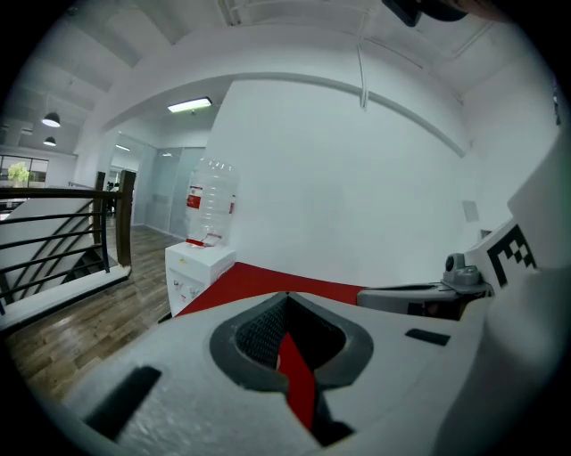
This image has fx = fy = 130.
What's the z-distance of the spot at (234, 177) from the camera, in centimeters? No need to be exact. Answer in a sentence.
The estimated depth of the spot at (234, 177) from the camera is 64cm.

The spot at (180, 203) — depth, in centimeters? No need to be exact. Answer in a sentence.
The z-distance from the camera to the spot at (180, 203) is 315cm.

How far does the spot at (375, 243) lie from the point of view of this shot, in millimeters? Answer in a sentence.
From the lens, the spot at (375, 243) is about 760mm away.

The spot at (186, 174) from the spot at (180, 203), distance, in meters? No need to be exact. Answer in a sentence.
The distance separating the spot at (186, 174) and the spot at (180, 203) is roughly 0.83m.

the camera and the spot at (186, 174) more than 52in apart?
Yes

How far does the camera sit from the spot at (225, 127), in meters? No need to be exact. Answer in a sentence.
The spot at (225, 127) is at a depth of 0.77m.

